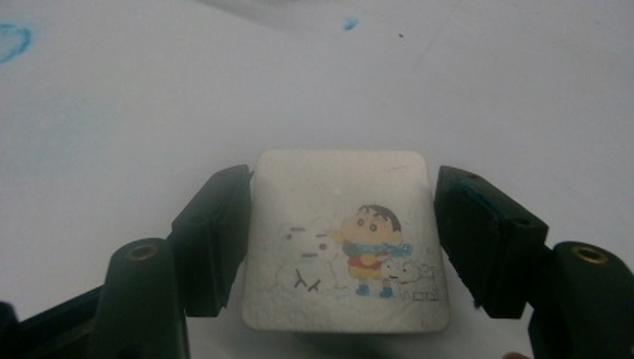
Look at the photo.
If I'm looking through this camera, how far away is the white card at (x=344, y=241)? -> 3.3 inches
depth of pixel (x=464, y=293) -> 4.2 inches
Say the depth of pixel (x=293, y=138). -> 5.7 inches
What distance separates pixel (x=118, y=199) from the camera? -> 5.1 inches
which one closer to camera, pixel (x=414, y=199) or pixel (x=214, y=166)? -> Pixel (x=414, y=199)
